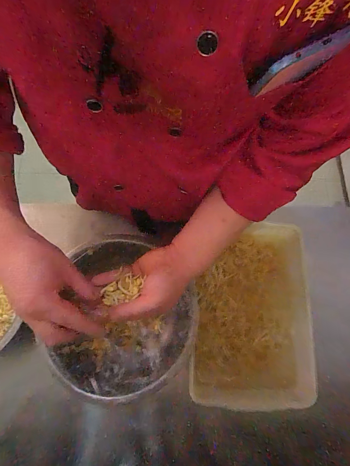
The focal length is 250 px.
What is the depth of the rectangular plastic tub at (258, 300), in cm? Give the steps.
Opposite edges: (263, 222), (263, 412)
Physical size ≈ 37.6 cm
Size in pixels = 412 − 222 = 190 px
Distance from the camera = focal length × physical size ÷ size in pixels = 250 × 37.6 ÷ 190 = 49.5 cm
